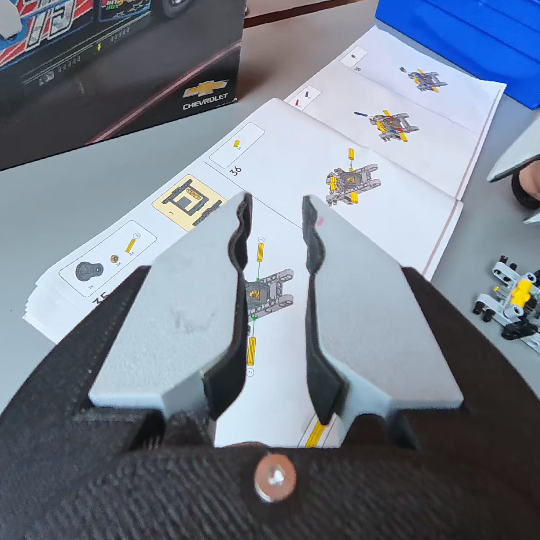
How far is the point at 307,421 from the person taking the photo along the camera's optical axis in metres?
0.19

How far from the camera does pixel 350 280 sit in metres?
0.09

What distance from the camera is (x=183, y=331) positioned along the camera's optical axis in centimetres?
7.9

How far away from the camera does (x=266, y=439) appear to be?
18.8cm

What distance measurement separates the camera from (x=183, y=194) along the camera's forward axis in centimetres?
25.5

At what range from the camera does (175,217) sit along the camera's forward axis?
24.5 cm

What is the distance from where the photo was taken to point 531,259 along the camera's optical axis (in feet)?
0.95

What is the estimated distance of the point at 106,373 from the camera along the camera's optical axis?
0.07 meters

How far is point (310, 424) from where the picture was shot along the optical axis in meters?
0.19

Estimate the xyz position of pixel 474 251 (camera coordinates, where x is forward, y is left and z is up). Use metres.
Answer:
(0.284, -0.167, 0.017)

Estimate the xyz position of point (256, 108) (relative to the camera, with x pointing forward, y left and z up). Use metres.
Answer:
(0.328, 0.013, 0.159)

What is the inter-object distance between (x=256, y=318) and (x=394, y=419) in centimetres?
15.7

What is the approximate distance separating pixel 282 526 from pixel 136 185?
0.25m

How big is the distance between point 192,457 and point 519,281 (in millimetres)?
273

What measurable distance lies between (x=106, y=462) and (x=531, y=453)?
0.219 ft

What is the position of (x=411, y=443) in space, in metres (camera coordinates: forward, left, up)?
(0.062, -0.024, -0.028)
